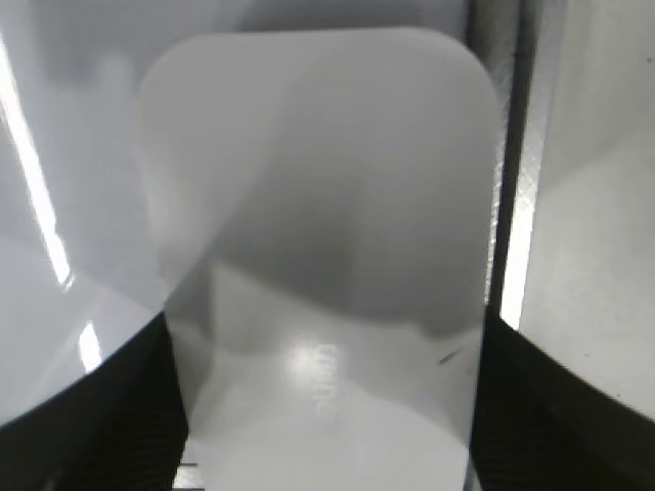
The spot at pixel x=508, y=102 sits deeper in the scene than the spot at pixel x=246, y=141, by 2.8 centimeters.
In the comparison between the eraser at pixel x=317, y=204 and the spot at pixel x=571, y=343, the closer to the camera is the eraser at pixel x=317, y=204.
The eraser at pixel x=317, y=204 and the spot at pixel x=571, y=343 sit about 10.1 centimeters from each other.
